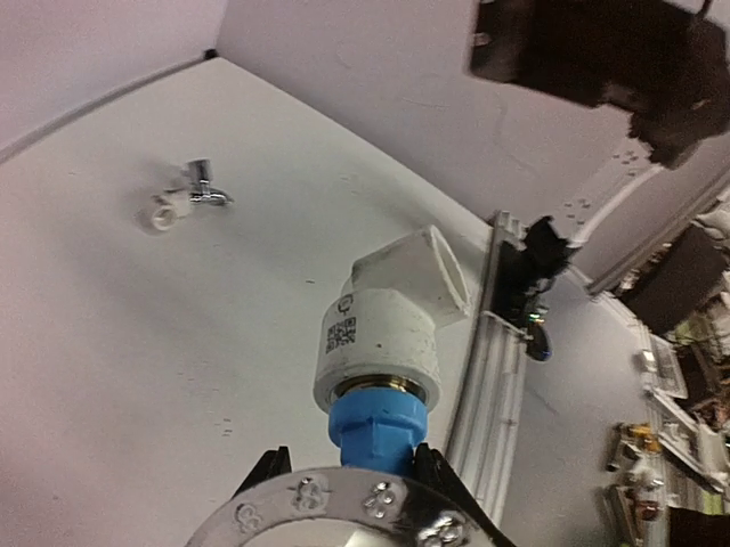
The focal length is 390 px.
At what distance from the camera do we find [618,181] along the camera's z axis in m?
0.449

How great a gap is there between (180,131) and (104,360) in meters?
0.387

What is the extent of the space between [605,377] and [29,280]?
0.937 meters

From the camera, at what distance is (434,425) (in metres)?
0.444

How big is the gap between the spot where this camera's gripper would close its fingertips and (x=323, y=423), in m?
0.319

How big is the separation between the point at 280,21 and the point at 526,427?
2.834 feet

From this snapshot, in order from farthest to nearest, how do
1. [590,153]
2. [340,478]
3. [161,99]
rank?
[590,153] > [161,99] > [340,478]

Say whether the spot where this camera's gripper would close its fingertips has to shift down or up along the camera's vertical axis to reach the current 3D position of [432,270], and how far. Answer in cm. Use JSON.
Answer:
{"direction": "up", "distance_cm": 5.1}

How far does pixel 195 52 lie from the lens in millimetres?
718

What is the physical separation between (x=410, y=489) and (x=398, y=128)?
0.762 metres

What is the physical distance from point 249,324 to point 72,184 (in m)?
0.309

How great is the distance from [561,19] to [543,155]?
0.604 m

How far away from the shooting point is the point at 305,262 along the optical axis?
1.671 feet

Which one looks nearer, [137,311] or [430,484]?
[430,484]

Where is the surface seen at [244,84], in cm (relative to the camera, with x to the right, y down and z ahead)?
(-22.5, -37.0, 71.1)

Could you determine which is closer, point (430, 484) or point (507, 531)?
point (430, 484)

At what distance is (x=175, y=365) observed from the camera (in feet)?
1.169

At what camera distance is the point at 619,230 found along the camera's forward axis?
69.6 centimetres

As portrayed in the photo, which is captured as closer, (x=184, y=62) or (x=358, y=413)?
(x=358, y=413)

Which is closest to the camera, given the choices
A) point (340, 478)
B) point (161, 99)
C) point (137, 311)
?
point (340, 478)

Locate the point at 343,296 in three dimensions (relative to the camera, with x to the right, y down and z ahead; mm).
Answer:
(-4, 9, 121)

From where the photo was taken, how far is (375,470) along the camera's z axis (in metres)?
0.083

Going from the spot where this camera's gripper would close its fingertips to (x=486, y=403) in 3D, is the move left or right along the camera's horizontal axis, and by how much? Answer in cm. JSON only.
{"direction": "right", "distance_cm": 17.7}

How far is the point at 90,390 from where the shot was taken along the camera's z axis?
30.0cm

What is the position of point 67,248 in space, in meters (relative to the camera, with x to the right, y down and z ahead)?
(-0.333, -0.020, 0.365)

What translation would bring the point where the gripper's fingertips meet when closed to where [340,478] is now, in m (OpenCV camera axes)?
(-0.003, -0.007, -0.019)

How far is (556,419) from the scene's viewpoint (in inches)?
20.51
